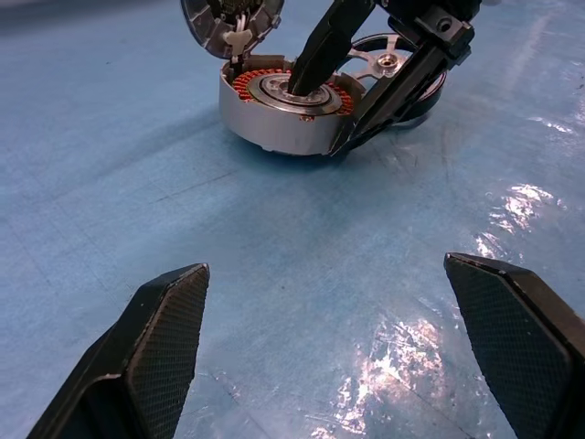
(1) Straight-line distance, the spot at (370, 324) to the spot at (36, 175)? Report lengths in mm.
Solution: approximately 187mm
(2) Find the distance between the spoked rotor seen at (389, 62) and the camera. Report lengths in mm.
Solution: approximately 243mm
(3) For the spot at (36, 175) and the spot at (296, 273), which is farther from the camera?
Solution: the spot at (36, 175)
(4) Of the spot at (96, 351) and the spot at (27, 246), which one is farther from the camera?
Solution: the spot at (27, 246)
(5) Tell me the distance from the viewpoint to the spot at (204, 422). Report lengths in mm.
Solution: approximately 115mm
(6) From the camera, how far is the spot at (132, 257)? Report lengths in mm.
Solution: approximately 157mm
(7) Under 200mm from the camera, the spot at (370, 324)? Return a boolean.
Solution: true
